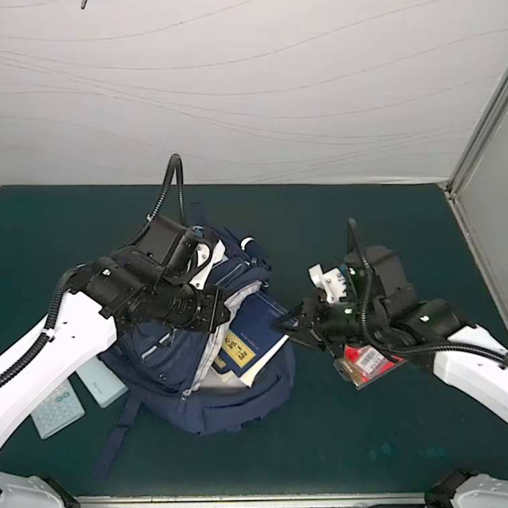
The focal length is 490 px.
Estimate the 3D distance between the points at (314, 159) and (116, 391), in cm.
71.0
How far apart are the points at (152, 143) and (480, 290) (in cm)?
80.9
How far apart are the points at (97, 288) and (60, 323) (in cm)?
5.7
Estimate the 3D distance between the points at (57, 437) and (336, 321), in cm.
52.3
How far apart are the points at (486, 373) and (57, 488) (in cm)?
55.7
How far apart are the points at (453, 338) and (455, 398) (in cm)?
7.0
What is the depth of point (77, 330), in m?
0.521
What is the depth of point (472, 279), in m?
1.082
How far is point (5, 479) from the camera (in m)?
0.539
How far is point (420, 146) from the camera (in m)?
1.185
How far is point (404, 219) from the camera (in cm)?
120.1
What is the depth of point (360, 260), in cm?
61.8
